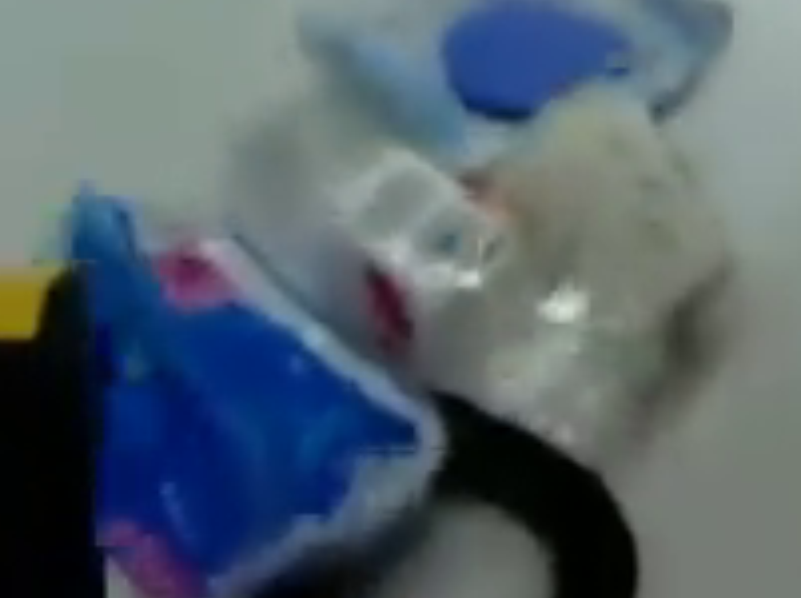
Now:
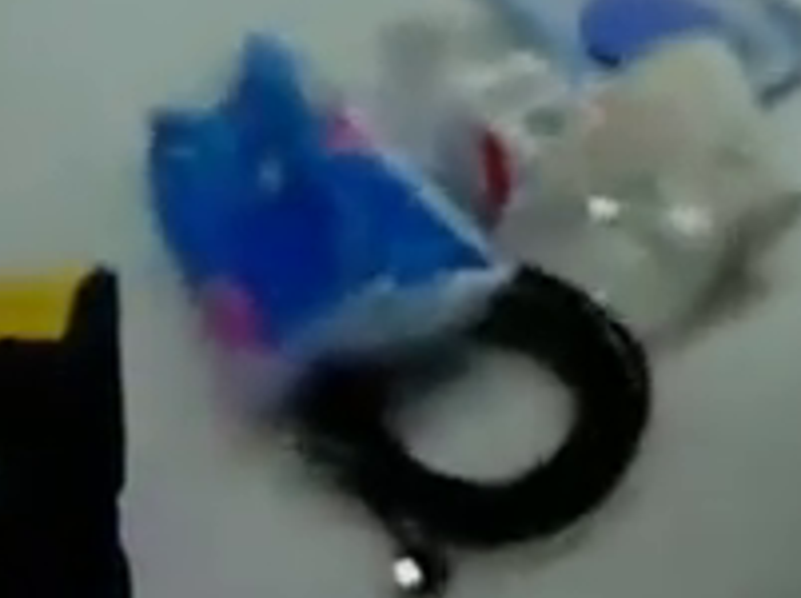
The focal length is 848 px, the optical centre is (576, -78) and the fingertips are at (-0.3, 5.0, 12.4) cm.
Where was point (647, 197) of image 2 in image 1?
[568, 292]
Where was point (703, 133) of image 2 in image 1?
[616, 205]
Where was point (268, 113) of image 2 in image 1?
[116, 296]
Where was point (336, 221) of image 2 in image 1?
[231, 441]
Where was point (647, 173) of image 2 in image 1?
[564, 269]
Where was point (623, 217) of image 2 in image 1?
[547, 319]
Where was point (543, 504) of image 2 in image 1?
out of view
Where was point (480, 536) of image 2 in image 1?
out of view
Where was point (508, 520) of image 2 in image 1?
out of view
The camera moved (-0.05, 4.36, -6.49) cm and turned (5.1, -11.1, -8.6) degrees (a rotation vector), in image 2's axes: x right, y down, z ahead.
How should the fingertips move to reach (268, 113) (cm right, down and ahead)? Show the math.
In image 1: (116, 296)
Lens distortion: too large to triangulate
Depth by eye ≈ 28.6 cm
Right of the camera ≈ -11.1 cm
Down from the camera ≈ 6.9 cm
Offset = (right, down, depth) - fingertips = (-11.1, 6.9, 28.6) - (-0.3, 5.0, 12.4) = (-10.8, 1.9, 16.2) cm
Between the fingers? no
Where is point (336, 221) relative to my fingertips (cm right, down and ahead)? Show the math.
In image 1: (231, 441)
Lens distortion: too large to triangulate
Depth by eye ≈ 23.8 cm
Right of the camera ≈ -7.2 cm
Down from the camera ≈ 9.1 cm
Offset = (right, down, depth) - fingertips = (-7.2, 9.1, 23.8) - (-0.3, 5.0, 12.4) = (-6.9, 4.1, 11.4) cm
Between the fingers? no
